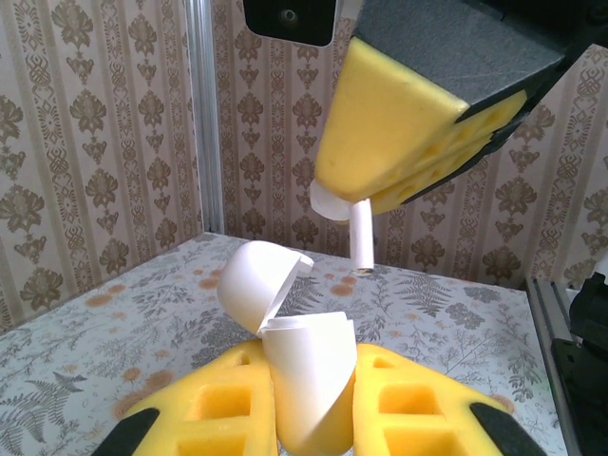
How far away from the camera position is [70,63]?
591mm

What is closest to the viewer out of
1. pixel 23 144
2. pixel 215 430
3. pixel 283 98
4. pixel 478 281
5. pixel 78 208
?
pixel 215 430

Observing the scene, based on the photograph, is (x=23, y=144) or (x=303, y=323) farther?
(x=23, y=144)

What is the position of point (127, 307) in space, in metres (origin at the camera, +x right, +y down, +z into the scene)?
(-0.290, 0.127, 0.594)

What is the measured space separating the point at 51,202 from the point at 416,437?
2.281 feet

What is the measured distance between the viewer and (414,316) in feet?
1.910

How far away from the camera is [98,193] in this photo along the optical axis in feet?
2.208

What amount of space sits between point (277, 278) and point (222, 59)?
2.827 feet

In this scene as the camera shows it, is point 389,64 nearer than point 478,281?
Yes

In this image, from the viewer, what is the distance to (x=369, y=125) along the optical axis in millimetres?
95

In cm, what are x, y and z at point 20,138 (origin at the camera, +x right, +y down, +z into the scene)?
(-42.5, -13.4, 54.2)

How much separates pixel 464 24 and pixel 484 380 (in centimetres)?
46.4

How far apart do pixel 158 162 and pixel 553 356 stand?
2.563ft

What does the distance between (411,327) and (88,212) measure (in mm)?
588

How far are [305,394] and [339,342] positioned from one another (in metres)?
0.013

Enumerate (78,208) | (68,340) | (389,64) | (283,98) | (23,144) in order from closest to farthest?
(389,64), (68,340), (23,144), (78,208), (283,98)

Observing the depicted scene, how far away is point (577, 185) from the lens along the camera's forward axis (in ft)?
2.074

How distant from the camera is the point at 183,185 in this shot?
0.877m

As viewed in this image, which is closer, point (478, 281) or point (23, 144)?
point (23, 144)

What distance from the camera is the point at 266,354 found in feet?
0.267

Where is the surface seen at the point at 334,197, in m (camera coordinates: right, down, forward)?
(0.008, -0.009, 0.104)

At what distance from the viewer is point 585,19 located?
4.00 inches

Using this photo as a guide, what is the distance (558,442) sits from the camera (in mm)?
373
